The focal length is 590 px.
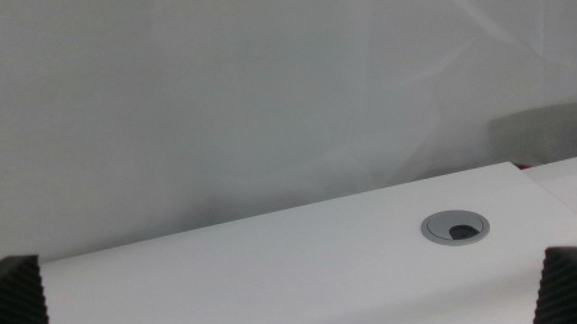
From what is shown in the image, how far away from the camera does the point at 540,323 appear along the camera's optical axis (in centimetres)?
12.2

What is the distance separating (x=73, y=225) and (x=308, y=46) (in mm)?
297

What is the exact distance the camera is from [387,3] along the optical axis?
0.60 metres

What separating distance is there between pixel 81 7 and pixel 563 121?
0.54m

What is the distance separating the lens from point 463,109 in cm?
66.5

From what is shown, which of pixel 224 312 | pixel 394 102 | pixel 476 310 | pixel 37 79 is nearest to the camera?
pixel 476 310

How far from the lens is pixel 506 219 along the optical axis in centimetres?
53.4

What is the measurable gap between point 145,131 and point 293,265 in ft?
0.64

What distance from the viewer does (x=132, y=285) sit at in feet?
1.72

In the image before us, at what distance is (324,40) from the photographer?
591 millimetres

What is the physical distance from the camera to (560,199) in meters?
0.59

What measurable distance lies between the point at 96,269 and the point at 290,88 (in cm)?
25.6

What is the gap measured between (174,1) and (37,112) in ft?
0.54

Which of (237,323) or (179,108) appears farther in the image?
(179,108)

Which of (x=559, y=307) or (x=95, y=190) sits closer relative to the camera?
(x=559, y=307)

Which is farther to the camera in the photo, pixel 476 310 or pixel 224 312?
pixel 224 312

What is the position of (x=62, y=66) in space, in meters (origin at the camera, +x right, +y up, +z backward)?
(-0.207, 0.087, -0.535)

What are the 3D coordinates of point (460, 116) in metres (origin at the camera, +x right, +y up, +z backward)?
(0.190, 0.051, -0.667)

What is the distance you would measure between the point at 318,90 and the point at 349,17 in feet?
0.26

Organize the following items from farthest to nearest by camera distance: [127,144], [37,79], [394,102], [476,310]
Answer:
[394,102], [127,144], [37,79], [476,310]

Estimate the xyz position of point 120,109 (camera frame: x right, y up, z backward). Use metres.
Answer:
(-0.161, 0.050, -0.563)

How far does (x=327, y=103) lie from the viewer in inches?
24.28

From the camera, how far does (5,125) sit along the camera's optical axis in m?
0.54
